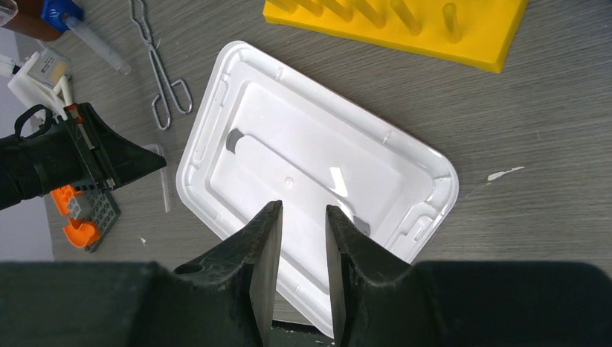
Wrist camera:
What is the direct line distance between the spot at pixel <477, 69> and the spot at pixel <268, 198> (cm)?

about 24 centimeters

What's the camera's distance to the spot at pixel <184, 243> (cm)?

about 46 centimeters

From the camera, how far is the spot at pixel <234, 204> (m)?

about 0.40 meters

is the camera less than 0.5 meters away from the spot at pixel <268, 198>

yes

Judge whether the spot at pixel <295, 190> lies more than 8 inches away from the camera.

yes

